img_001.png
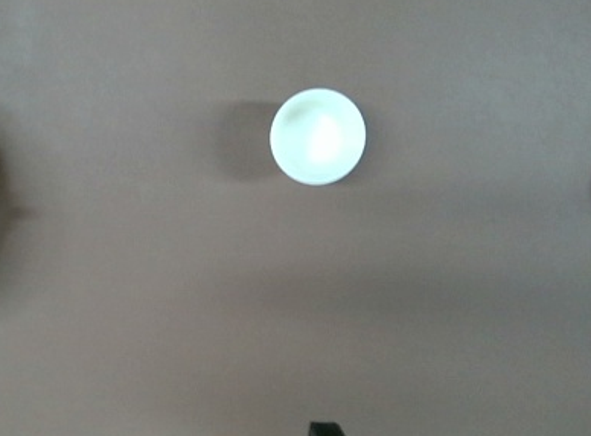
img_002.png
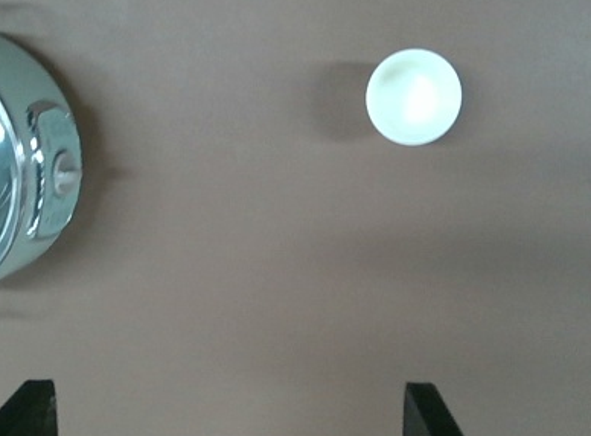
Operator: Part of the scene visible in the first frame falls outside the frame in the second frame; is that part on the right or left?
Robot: right
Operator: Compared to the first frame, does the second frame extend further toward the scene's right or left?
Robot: left
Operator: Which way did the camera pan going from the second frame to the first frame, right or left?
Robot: right
